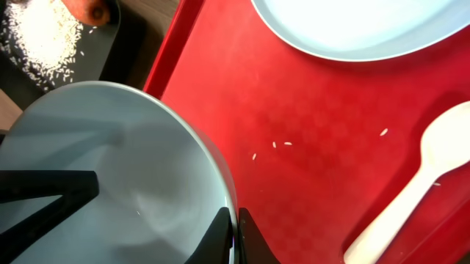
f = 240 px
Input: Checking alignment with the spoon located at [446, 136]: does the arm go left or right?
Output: Relative to the gripper, the spoon located at [446, 136] is on the right.
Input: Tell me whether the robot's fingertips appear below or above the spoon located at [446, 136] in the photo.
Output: In the photo, the robot's fingertips are below the spoon located at [446, 136].
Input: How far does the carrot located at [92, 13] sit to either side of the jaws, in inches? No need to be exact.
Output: Measured sideways from the fingers, the position of the carrot located at [92, 13] is 6 in to the left.
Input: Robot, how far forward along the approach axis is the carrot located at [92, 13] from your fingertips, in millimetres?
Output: The approach depth from the fingertips to the carrot located at [92, 13] is about 208 mm.
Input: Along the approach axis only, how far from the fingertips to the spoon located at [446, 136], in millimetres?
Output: The spoon located at [446, 136] lies ahead of the gripper tips, along the gripper axis, by 79 mm.
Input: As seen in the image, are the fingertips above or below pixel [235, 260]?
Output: In the image, the fingertips are above pixel [235, 260].
